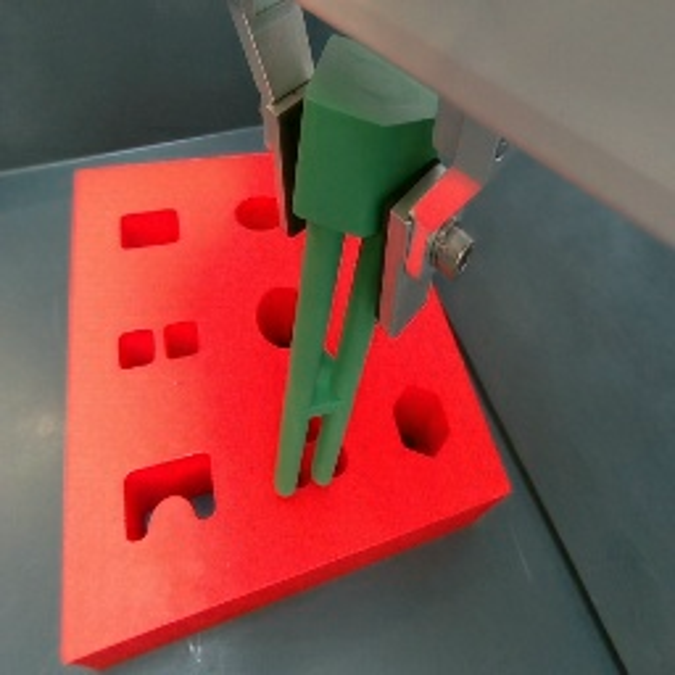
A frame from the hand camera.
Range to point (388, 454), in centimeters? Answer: 23.2 cm
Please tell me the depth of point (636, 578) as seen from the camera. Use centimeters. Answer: 24.8 cm
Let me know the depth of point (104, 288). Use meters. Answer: 0.245 m
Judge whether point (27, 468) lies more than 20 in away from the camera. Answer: no
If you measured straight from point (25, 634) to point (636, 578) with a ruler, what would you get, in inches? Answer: 13.6 in
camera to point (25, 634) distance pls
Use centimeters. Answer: 21.0 cm
